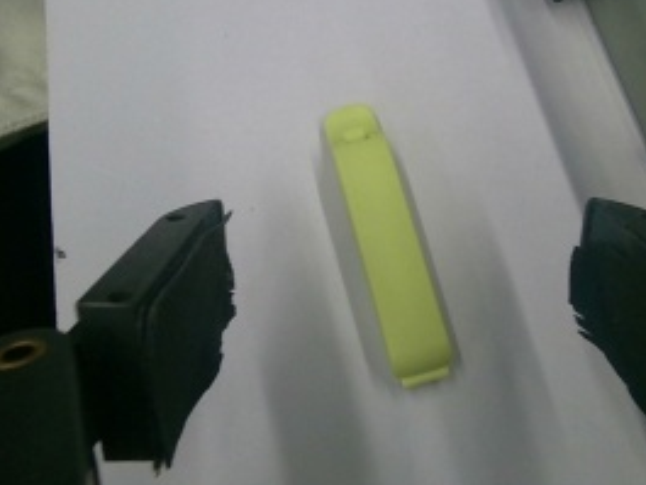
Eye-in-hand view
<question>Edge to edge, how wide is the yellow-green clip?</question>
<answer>1.3 cm</answer>
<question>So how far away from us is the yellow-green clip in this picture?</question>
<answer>11.8 cm</answer>
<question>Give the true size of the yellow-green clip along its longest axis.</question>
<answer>6.8 cm</answer>
